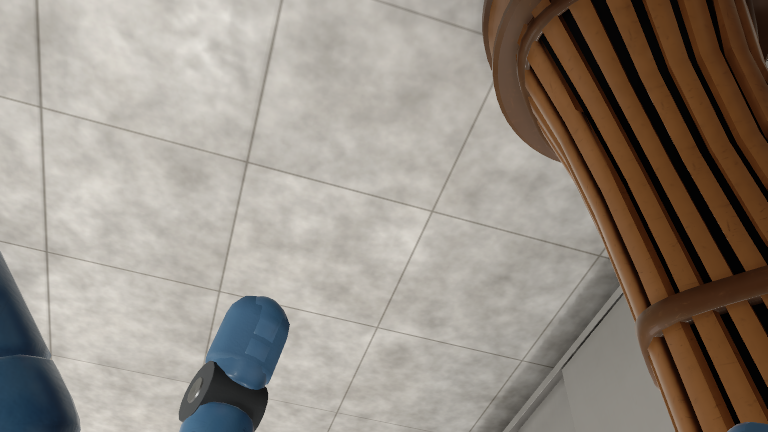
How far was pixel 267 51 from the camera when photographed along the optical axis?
1689mm

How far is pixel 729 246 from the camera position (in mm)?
964

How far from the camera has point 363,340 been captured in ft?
8.015

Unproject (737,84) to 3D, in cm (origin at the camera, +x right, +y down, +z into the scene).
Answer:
(63.8, -23.7, 113.8)

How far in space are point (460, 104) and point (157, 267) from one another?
1.212 metres

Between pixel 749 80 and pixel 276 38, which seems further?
pixel 276 38

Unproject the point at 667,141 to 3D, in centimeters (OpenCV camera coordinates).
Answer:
(51.1, -13.4, 113.6)

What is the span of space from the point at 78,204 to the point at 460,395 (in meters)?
1.649

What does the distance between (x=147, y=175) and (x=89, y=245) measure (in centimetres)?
40.6

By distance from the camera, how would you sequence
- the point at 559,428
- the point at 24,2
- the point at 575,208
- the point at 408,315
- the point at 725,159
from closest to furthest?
the point at 725,159 < the point at 24,2 < the point at 575,208 < the point at 559,428 < the point at 408,315

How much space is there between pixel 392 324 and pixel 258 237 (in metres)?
0.623

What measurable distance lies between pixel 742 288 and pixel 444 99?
3.412 ft

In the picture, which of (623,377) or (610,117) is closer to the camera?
(610,117)

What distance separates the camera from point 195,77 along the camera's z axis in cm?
174.4

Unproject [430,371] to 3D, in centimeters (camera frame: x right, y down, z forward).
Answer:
(18.8, 63.0, 255.5)

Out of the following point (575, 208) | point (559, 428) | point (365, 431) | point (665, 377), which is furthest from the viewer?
point (365, 431)

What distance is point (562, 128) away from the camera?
128.5 cm

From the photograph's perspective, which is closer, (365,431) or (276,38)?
(276,38)

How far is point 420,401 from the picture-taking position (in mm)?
2690

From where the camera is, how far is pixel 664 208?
1.048m

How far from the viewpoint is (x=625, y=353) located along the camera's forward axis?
1.863m

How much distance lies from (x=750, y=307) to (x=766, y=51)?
2.503ft

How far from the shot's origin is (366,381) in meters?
2.610
